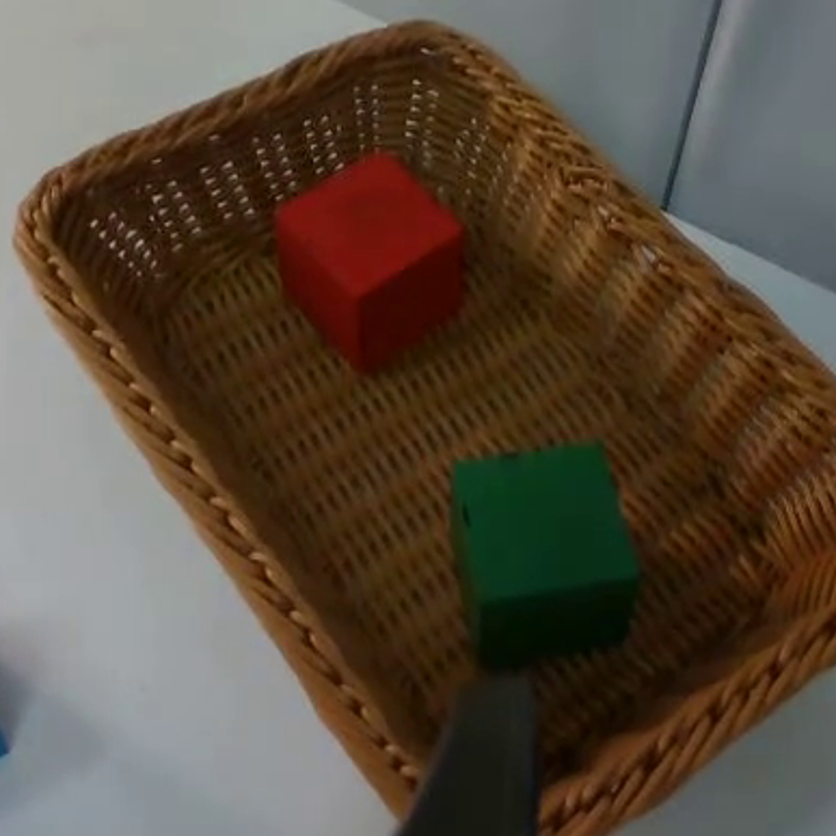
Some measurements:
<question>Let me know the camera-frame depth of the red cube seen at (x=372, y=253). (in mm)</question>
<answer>Estimated at 455 millimeters.</answer>
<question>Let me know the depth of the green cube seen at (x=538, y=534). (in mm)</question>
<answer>Estimated at 398 millimeters.</answer>
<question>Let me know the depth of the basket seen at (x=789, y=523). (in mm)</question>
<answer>Estimated at 447 millimeters.</answer>
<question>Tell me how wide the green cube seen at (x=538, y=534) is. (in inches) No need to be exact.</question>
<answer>The green cube seen at (x=538, y=534): about 2 inches.</answer>
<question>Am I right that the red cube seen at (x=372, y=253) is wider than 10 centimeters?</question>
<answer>No</answer>
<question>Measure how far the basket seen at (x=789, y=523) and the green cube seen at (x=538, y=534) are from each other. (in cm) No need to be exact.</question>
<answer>Looks like 10 centimeters.</answer>
